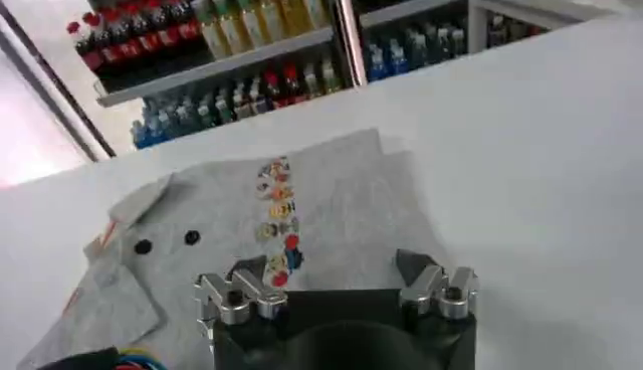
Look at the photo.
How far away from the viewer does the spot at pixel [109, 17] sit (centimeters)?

110 cm

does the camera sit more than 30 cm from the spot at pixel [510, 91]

Yep

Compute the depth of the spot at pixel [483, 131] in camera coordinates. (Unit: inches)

13 in

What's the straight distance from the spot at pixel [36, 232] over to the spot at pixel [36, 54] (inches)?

36 in

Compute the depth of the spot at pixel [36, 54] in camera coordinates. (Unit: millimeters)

1005 mm

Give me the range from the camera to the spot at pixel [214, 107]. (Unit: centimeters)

131 cm

